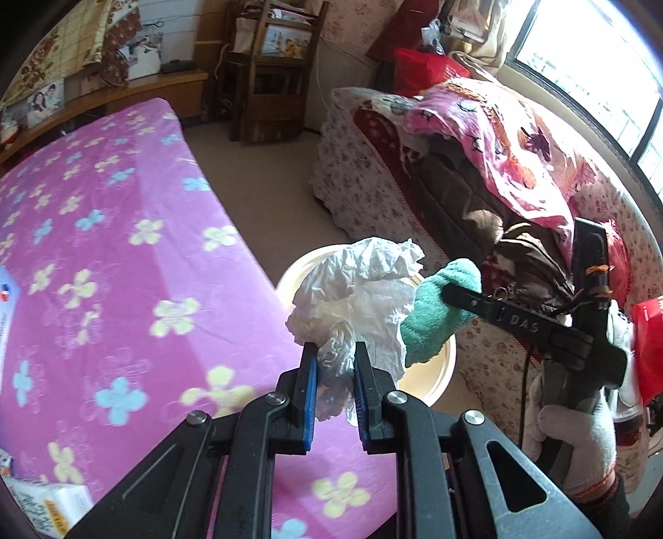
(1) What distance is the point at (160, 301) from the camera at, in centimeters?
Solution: 17.3 centimeters.
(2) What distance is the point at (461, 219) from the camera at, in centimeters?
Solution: 48.9 centimeters.
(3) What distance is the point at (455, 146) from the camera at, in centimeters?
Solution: 46.0 centimeters.
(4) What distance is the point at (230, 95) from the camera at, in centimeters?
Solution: 113.8 centimeters.
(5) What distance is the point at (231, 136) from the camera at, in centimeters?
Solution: 115.9 centimeters.
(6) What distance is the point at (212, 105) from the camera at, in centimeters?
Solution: 117.5 centimeters.
